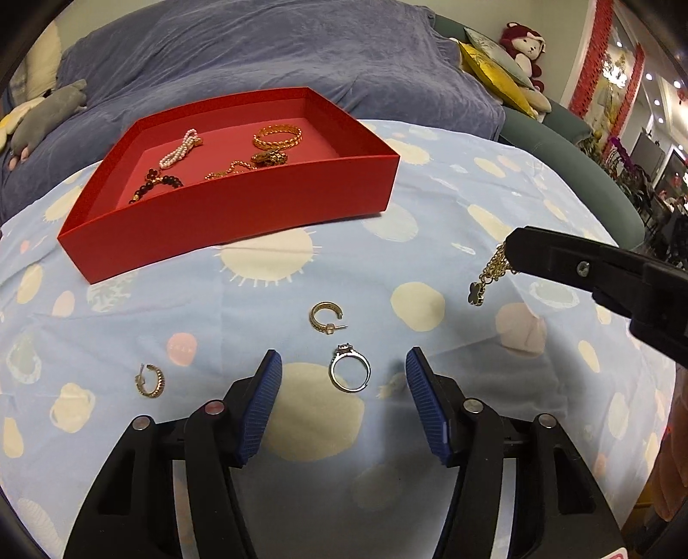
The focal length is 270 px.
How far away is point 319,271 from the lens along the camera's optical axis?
0.531 feet

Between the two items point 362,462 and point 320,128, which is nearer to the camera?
point 362,462

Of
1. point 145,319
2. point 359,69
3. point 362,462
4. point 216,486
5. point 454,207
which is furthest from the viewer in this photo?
point 359,69

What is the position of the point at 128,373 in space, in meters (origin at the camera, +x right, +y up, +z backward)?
(-0.117, -0.045, -0.103)

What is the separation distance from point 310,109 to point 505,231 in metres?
0.278

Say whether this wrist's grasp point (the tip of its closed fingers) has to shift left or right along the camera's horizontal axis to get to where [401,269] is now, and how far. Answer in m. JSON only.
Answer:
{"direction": "right", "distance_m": 0.037}

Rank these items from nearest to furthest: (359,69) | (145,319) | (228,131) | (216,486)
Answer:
1. (216,486)
2. (145,319)
3. (228,131)
4. (359,69)

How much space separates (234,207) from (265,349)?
86 millimetres

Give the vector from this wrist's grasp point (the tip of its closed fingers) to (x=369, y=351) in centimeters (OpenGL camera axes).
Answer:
(1.2, 0.3, -0.4)

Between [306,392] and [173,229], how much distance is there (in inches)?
4.85

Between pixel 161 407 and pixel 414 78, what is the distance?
43.24 inches

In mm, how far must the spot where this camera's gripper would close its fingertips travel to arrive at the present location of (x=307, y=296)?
43

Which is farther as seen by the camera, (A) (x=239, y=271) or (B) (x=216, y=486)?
(A) (x=239, y=271)

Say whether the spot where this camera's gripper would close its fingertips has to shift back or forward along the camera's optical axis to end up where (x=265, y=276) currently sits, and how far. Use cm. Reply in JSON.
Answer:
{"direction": "forward", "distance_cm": 2.3}

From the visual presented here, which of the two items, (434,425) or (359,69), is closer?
(434,425)

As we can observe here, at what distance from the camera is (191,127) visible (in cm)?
25.9

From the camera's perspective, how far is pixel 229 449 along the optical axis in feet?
0.201

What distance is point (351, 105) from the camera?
66.9 cm

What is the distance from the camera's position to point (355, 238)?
18.5 centimetres

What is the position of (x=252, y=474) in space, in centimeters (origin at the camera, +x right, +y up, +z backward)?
(-4.0, -8.0, -8.9)

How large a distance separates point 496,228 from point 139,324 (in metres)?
0.291

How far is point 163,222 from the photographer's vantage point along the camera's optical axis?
0.422ft

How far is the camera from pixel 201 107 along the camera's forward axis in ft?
0.806

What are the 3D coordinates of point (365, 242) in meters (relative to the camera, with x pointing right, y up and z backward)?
(0.014, 0.033, -0.183)

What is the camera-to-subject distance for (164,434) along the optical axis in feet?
0.204

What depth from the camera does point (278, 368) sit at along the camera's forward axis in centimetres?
11.2

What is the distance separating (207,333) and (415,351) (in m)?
0.105
